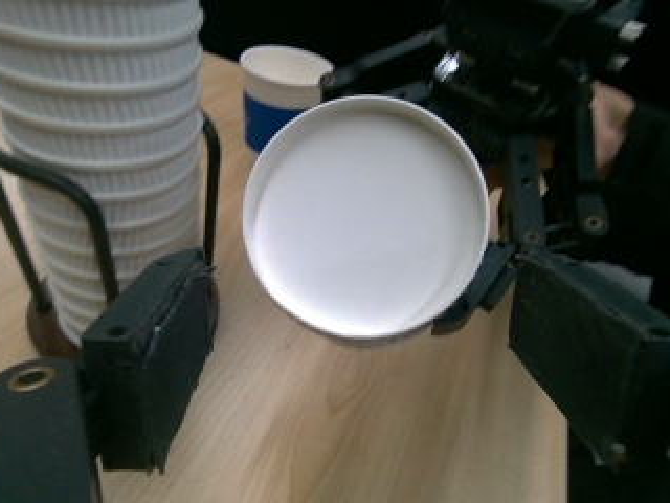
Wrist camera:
lens-to-spot at pixel (x=250, y=411) distance: 0.245 m
lens-to-spot at pixel (x=302, y=149) distance: 0.151 m
extra camera distance the spot at pixel (x=302, y=164) compared to the spot at pixel (x=572, y=334): 0.074 m
proximity winner the spot at pixel (x=560, y=141) vs the spot at pixel (x=576, y=30): the spot at pixel (x=576, y=30)
straight-line distance the spot at pixel (x=572, y=334) to the spot at pixel (x=576, y=30): 0.122 m
viewer distance to the spot at pixel (x=220, y=183): 0.395 m
point-to-point distance the spot at pixel (x=302, y=149)–the spot at pixel (x=560, y=141): 0.108 m
